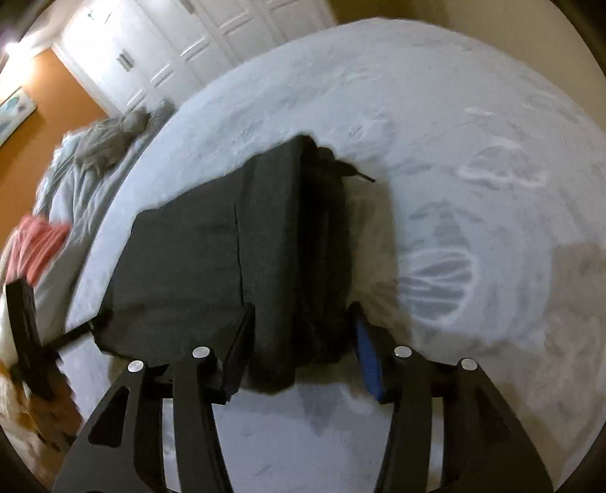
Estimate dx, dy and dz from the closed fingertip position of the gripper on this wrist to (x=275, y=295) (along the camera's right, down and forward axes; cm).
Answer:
(-1.3, -1.4, -2.3)

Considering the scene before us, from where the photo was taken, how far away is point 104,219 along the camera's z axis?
2.004ft

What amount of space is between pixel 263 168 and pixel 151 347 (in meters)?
0.179

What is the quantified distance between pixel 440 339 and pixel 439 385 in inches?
1.98

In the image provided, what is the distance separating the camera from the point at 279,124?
30.0cm

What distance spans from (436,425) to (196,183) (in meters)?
0.381

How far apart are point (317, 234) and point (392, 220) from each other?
5.8 centimetres

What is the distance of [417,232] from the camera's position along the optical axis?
139 mm

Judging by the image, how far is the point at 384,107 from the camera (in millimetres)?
224

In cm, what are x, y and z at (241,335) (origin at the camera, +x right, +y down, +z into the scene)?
(-2.5, 3.6, 8.7)

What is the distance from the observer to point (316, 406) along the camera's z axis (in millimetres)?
111

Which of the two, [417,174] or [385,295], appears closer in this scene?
[385,295]

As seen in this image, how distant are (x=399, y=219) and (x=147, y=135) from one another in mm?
1240

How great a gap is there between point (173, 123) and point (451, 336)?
1.133 meters

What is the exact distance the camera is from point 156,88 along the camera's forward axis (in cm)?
146.4

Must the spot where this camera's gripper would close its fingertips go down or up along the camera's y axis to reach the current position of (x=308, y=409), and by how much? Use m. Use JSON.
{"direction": "down", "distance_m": 0.058}

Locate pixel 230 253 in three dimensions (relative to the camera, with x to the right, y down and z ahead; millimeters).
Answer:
(-51, 5, 160)

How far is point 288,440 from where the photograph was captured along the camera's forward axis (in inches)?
4.12

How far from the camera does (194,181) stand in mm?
324

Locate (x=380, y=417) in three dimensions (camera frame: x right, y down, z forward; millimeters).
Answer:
(42, 91, 94)

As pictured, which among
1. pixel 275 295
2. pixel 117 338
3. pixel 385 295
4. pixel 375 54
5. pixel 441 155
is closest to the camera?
pixel 275 295

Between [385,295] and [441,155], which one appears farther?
[441,155]

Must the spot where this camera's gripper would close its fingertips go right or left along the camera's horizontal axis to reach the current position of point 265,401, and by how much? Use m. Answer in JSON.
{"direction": "left", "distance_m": 0.025}

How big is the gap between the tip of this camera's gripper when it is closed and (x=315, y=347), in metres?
0.027

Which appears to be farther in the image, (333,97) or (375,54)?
(375,54)

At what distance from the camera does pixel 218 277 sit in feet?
0.501

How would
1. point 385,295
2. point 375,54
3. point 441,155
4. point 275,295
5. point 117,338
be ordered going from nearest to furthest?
point 275,295, point 385,295, point 441,155, point 117,338, point 375,54
